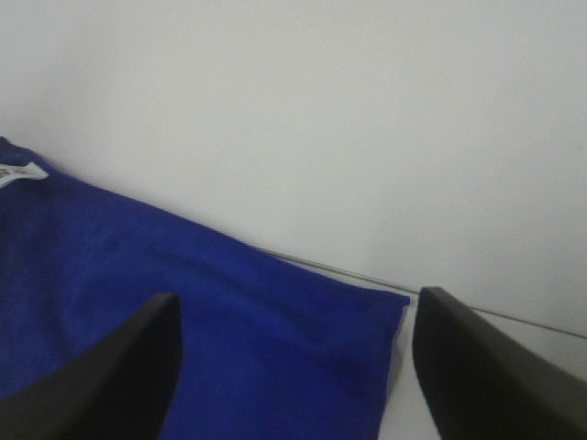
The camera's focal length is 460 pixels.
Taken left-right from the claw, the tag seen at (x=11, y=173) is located 0.179 m to the left.
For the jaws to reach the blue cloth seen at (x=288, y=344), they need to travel 0.001 m to the left, 0.104 m down and 0.125 m forward.
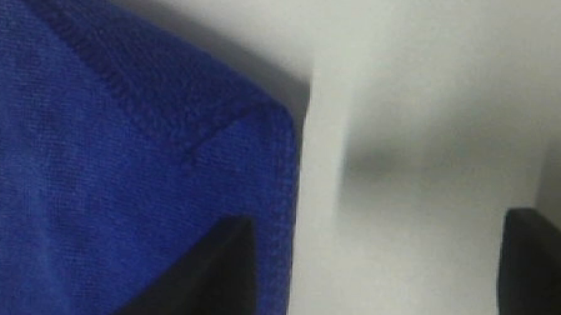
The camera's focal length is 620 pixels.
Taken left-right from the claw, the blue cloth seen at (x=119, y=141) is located 0.068 m to the left.
